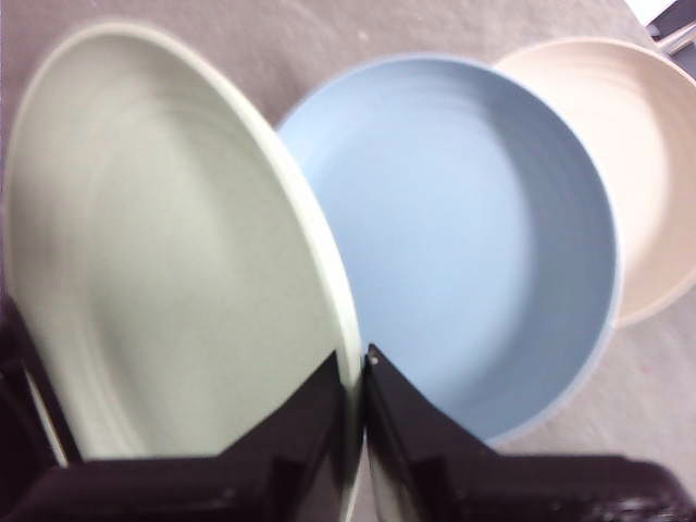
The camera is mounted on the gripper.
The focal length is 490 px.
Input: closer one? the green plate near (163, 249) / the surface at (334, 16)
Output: The green plate near (163, 249)
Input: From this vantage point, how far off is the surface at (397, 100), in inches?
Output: 9.7 in
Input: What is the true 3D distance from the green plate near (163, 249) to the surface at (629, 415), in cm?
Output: 41.9 cm
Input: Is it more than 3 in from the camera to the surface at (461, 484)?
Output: Nope
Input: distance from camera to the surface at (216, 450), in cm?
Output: 17.8 cm
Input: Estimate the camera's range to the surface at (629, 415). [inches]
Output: 16.9 in
